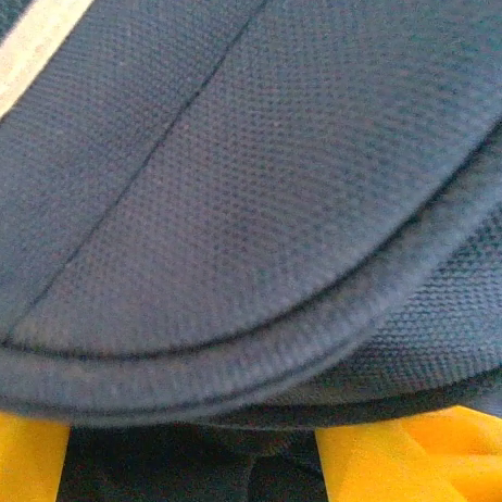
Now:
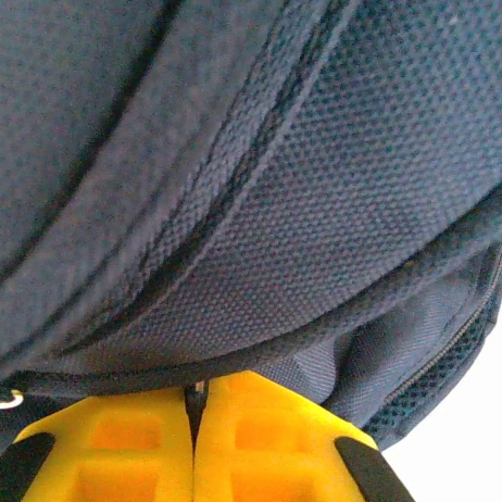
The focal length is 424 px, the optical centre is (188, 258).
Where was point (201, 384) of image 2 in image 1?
on the gripper
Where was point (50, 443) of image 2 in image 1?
on the gripper
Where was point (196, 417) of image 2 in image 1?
on the gripper
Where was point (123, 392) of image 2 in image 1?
on the gripper
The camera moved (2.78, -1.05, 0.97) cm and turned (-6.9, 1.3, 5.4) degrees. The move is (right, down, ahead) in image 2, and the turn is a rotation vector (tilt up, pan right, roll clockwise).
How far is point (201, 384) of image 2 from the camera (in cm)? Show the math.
In image 1: it moves with the camera, so can't triangulate
Depth by eye: about 7.8 cm
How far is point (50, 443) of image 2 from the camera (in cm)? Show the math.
In image 1: it moves with the camera, so can't triangulate
Depth by eye: about 6.1 cm
